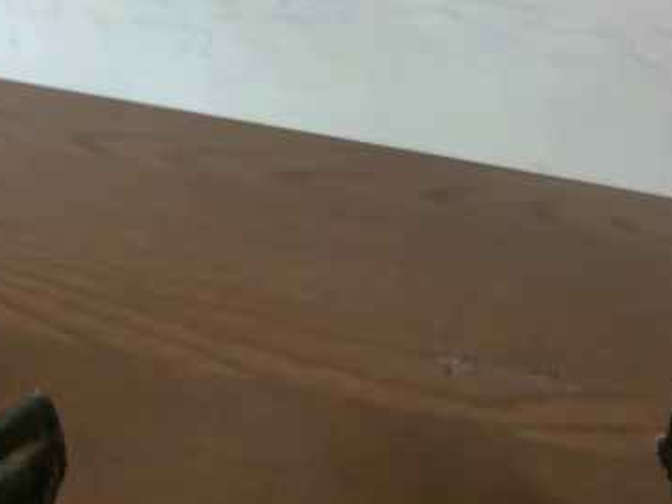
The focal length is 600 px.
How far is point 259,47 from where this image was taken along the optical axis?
59.3 centimetres

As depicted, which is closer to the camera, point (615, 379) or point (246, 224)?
point (615, 379)

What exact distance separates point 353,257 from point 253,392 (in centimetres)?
14.9

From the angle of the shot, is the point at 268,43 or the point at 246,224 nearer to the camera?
the point at 246,224

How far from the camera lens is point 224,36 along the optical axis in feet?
1.944

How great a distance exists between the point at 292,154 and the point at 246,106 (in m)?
0.091

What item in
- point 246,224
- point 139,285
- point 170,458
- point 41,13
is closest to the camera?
point 170,458

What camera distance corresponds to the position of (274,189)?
519 millimetres

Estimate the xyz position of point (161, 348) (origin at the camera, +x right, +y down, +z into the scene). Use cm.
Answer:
(-9.9, 5.5, 34.8)

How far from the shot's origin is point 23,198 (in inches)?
18.32

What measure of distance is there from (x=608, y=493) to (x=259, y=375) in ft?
0.620

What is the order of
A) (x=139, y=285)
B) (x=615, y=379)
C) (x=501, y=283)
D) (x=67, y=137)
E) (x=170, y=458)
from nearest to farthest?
(x=170, y=458) → (x=615, y=379) → (x=139, y=285) → (x=501, y=283) → (x=67, y=137)

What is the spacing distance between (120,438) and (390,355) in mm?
155

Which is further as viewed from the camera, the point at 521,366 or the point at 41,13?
the point at 41,13

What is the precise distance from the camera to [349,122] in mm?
616

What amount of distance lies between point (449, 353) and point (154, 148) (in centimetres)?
34.5

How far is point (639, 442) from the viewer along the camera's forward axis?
322 mm

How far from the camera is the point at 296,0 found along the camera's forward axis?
563 mm

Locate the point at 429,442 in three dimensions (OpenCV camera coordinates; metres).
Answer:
(0.048, 0.098, 0.310)

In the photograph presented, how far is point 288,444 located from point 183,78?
0.446 meters

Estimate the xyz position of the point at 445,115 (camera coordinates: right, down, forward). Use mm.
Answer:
(110, -137, 594)

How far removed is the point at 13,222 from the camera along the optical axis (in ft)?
1.436

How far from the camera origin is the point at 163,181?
1.666 feet
